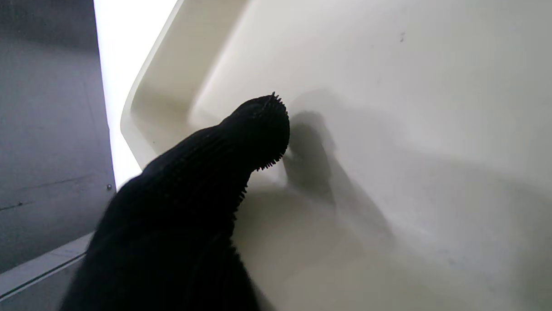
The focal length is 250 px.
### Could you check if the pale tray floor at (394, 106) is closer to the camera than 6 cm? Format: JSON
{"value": false}

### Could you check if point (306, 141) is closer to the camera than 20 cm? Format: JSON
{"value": true}

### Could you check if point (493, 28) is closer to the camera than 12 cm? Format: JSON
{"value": true}

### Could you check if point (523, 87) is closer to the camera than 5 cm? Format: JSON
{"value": false}

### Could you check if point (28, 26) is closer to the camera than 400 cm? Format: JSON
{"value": true}

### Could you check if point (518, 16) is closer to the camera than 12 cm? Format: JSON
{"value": true}

